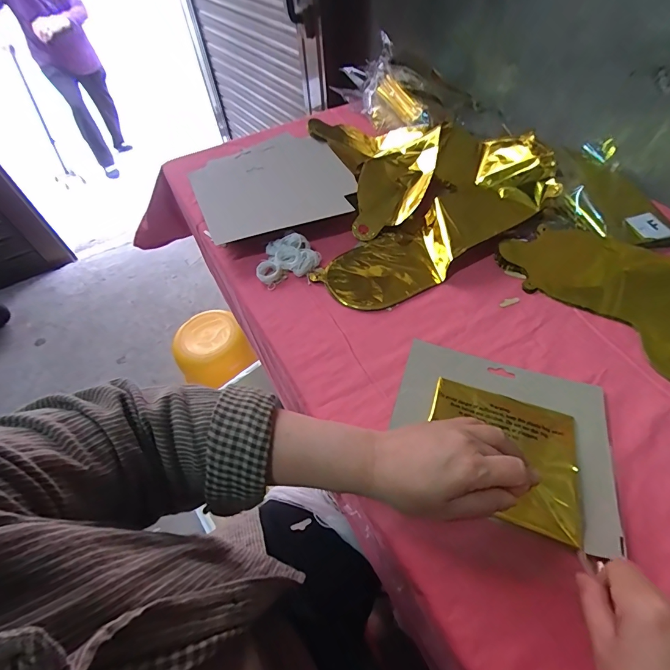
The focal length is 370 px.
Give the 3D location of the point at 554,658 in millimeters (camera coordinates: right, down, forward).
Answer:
(146, 215, 249)

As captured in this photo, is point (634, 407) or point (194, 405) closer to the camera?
point (194, 405)

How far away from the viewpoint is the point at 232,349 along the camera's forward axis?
3.595ft

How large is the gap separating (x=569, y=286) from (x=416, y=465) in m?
0.332

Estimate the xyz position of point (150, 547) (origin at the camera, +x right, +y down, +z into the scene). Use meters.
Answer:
(-0.114, 0.132, 0.232)

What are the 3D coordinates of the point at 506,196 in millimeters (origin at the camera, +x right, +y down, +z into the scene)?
(238, -192, 514)

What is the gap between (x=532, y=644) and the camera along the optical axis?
0.831 ft

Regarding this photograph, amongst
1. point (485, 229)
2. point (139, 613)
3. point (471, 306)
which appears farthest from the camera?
point (485, 229)

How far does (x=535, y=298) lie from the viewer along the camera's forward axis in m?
0.456

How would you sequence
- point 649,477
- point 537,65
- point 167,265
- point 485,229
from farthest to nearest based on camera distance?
point 167,265 > point 537,65 > point 485,229 > point 649,477

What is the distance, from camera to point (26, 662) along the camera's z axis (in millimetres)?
135

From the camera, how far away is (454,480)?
27.1cm

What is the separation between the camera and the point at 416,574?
0.279 metres

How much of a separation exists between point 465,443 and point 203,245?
442 mm

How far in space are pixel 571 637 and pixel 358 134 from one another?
0.738 metres

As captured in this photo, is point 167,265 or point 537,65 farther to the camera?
point 167,265

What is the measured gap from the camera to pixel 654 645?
189 millimetres

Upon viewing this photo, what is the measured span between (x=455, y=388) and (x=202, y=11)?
1394 millimetres

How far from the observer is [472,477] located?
0.270 m

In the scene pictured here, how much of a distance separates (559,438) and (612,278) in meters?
0.244

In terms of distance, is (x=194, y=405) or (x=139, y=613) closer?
(x=139, y=613)

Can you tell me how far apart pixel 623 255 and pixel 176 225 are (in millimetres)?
740

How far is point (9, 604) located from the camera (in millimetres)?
153
